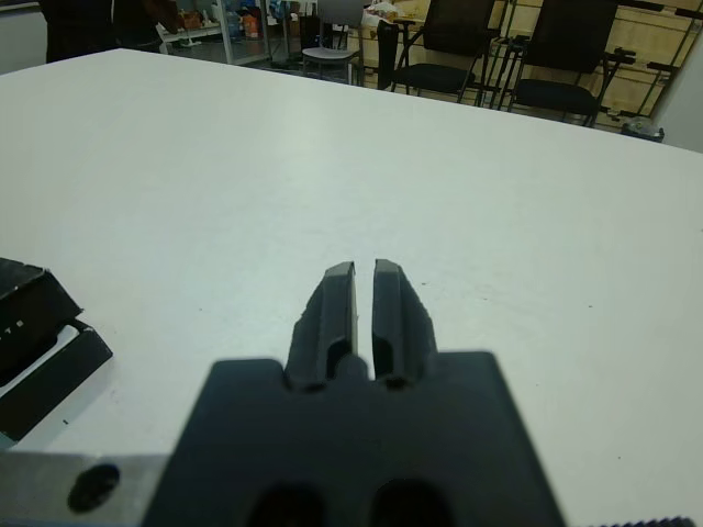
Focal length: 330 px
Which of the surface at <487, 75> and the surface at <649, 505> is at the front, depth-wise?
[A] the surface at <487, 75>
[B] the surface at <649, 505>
[B] the surface at <649, 505>
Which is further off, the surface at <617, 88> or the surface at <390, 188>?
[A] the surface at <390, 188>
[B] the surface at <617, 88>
[B] the surface at <617, 88>
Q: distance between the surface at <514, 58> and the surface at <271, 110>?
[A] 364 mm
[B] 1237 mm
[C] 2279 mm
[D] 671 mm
[C] 2279 mm
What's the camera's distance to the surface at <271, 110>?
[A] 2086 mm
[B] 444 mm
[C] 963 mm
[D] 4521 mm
[B] 444 mm
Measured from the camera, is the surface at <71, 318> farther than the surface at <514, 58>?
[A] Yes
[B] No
[B] No
